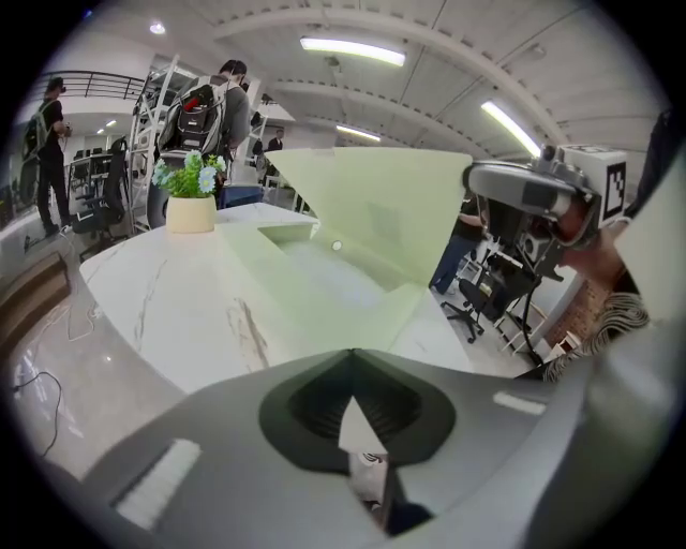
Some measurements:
1. Which of the spot at 239,349 and the spot at 442,301 is at the greater distance from the camera?
(A) the spot at 442,301
(B) the spot at 239,349
A
2. what depth is the spot at 301,239 at
(A) 1.3 feet
(B) 2.0 feet
A
3. Need depth of the spot at 250,186 from the camera.
(A) 3.1 feet
(B) 5.4 feet
B
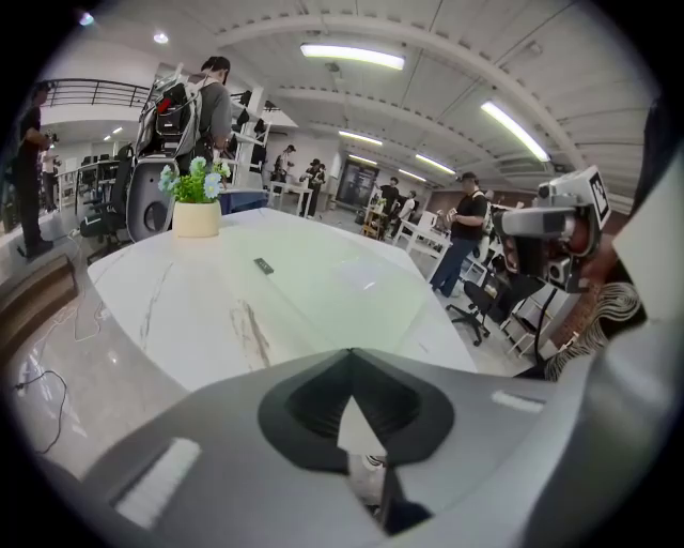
4. Which of the spot at 299,223 and the spot at 465,157 is at the greater distance from the camera?
(A) the spot at 299,223
(B) the spot at 465,157
B
5. what depth is the spot at 464,330 at
(A) 2.9 feet
(B) 5.4 feet
B
6. Need depth of the spot at 449,147 from the camera.
(A) 15.9 feet
(B) 9.4 feet
(C) 27.0 feet
B
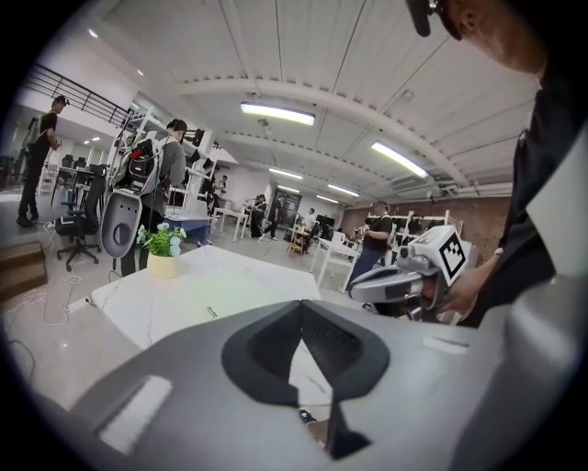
7. Which of the spot at 191,313 and the spot at 216,237 is at the greater distance from the camera?
(A) the spot at 191,313
(B) the spot at 216,237
B
8. what depth is the spot at 403,145 at
(A) 6.2 feet
(B) 1.3 feet
(C) 3.7 feet
(D) 2.2 feet
A
9. Need depth of the spot at 205,201 from the camera.
(A) 97.6 feet
(B) 44.4 feet
(C) 9.2 feet
(D) 20.2 feet
C
